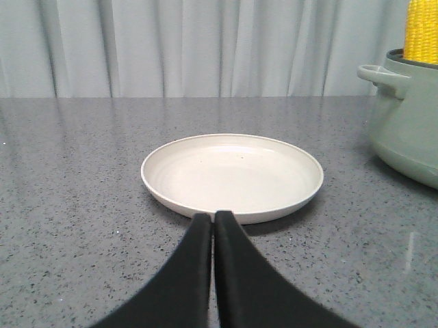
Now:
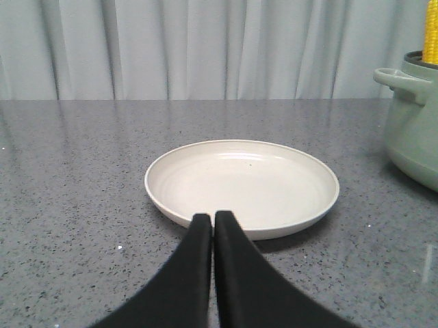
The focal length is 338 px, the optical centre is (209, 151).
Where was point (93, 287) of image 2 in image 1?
[93, 266]
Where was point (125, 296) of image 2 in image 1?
[123, 274]
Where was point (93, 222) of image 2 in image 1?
[92, 210]
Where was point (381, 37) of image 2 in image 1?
[370, 37]
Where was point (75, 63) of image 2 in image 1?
[73, 62]
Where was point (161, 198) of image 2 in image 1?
[156, 188]
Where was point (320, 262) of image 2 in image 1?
[304, 243]
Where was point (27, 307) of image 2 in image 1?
[32, 284]
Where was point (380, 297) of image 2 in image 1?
[357, 273]
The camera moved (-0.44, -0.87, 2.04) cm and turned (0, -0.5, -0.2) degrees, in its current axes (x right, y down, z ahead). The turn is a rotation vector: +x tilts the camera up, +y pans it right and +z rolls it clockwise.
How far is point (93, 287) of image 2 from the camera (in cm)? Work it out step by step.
Match in image 1: (93, 266)
Lens distortion: small
Without the rotation = (93, 266) rotated by (0, 0.5, 0.2) degrees = (96, 265)
Disparity in y = 265 − 287 = -22 px
Pixels from centre = 265 − 151 = 114 px
Depth = (focal length × move down − pixels from centre × move ahead) ÷ disparity = (338 × (-0.87) − 114 × 2.04) ÷ (-22) = (-294.06 − 232.56) ÷ (-22) = -526.62 ÷ (-22) = 23.9 cm
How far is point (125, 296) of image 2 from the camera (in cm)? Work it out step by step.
Match in image 1: (123, 274)
Lens distortion: small
Without the rotation = (123, 274) rotated by (0, 0.5, 0.2) degrees = (126, 273)
Disparity in y = 273 − 296 = -23 px
Pixels from centre = 273 − 151 = 122 px
Depth = (focal length × move down − pixels from centre × move ahead) ÷ disparity = (338 × (-0.87) − 122 × 2.04) ÷ (-23) = (-294.06 − 248.88) ÷ (-23) = -542.94 ÷ (-23) = 23.6 cm
